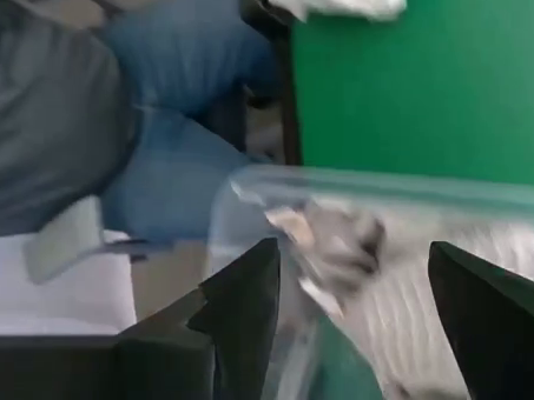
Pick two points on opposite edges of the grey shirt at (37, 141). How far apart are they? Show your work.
Physical span ≈ 37.9 cm
Opposite edges: (37, 17), (37, 228)
Apparent span = 228 - 17 = 211 px
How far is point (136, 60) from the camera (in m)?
0.761
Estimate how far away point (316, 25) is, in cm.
38.0
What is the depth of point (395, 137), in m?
0.328
